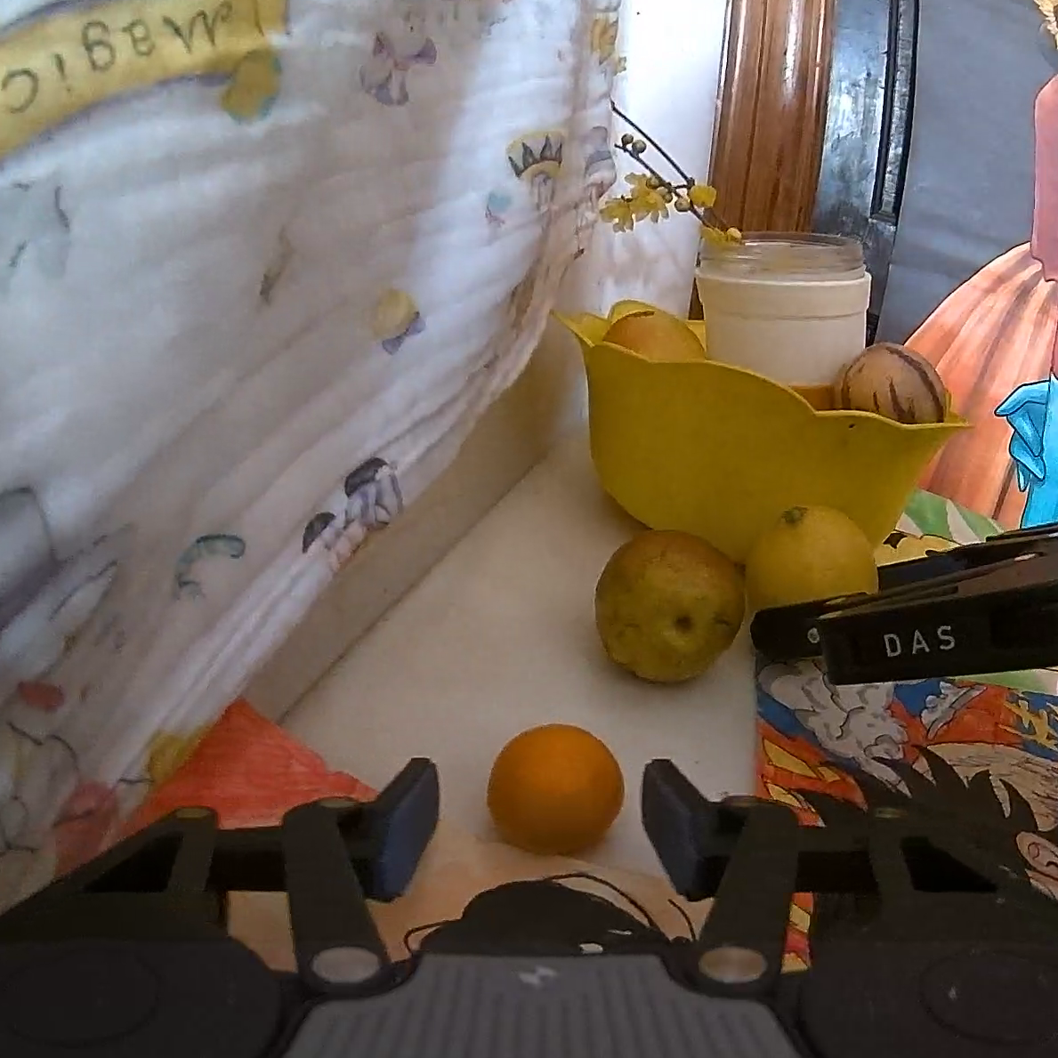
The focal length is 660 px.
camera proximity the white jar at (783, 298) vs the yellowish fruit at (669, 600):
yellowish fruit
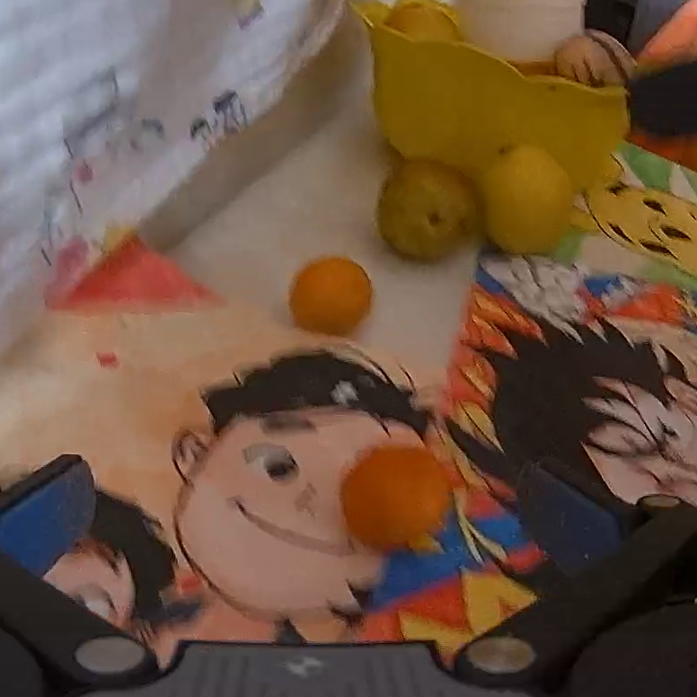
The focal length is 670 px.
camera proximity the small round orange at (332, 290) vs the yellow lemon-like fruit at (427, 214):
small round orange
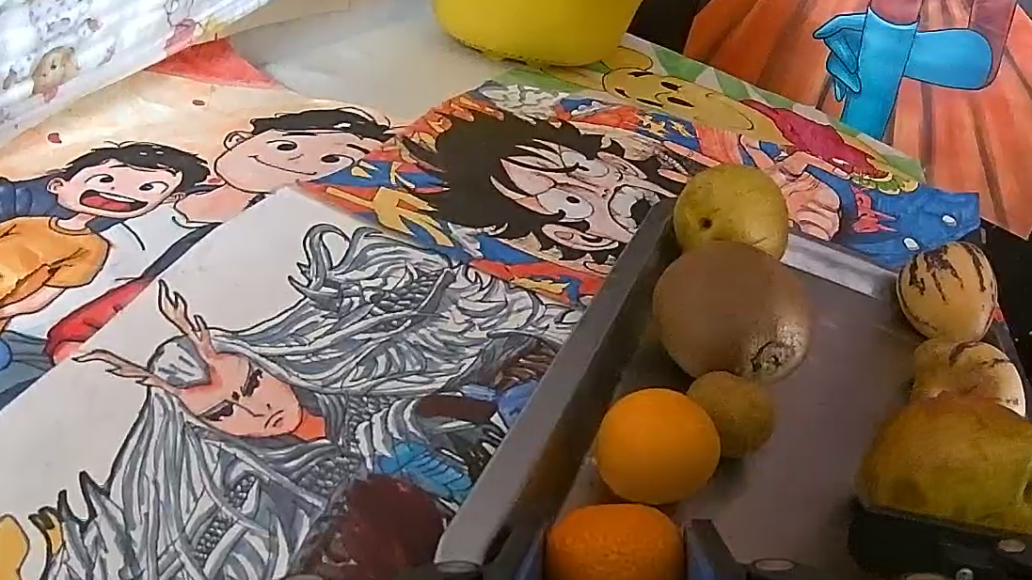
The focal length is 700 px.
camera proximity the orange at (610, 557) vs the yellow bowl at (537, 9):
orange
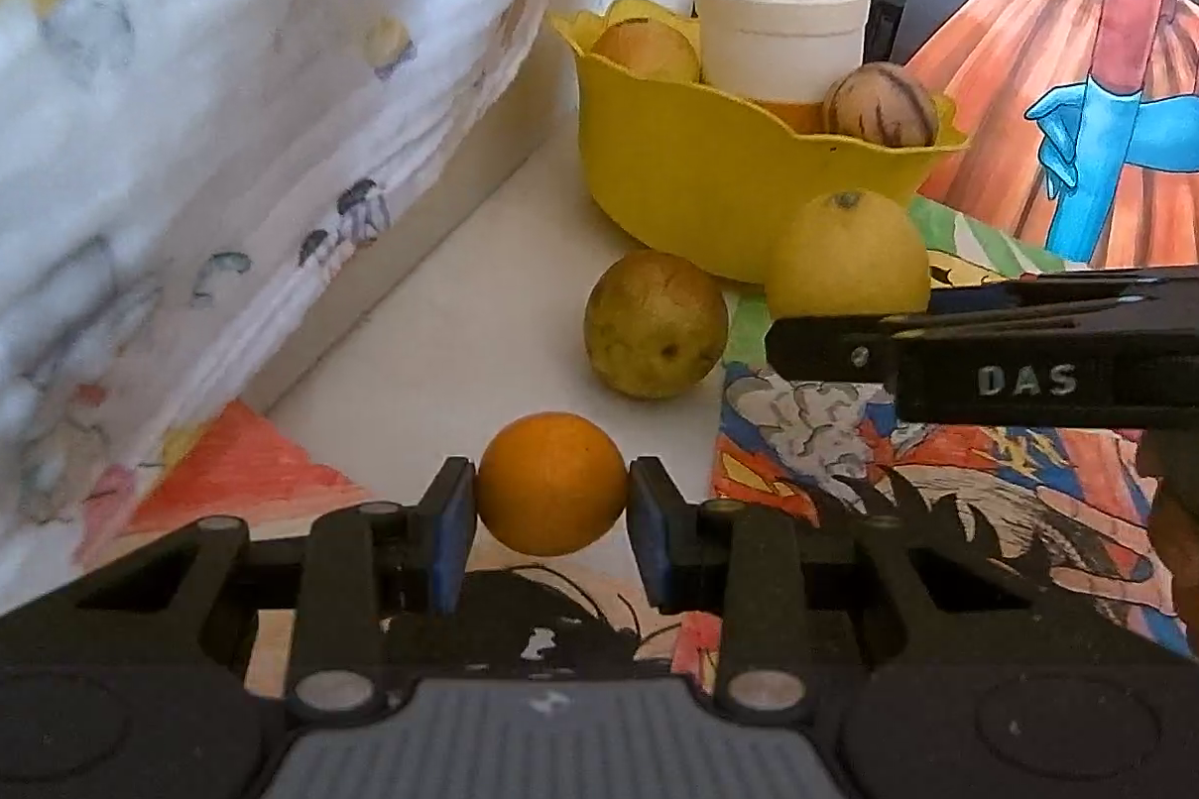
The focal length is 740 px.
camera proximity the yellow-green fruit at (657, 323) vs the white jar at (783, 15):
yellow-green fruit
